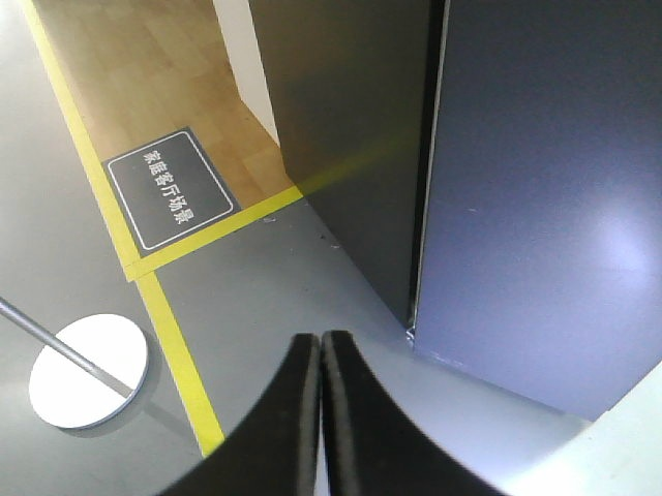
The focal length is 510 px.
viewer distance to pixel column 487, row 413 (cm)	106.6
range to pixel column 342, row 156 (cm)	100.5
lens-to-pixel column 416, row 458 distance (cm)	6.5
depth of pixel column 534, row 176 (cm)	60.9
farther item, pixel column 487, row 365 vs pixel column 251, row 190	pixel column 251, row 190
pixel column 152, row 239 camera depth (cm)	147.3
